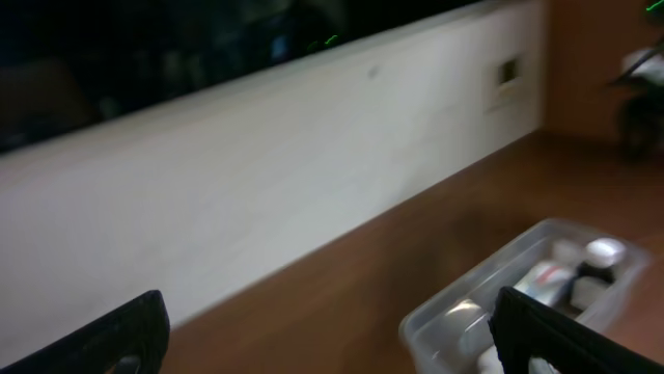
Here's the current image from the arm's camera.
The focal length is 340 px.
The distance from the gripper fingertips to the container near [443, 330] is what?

44.0 cm

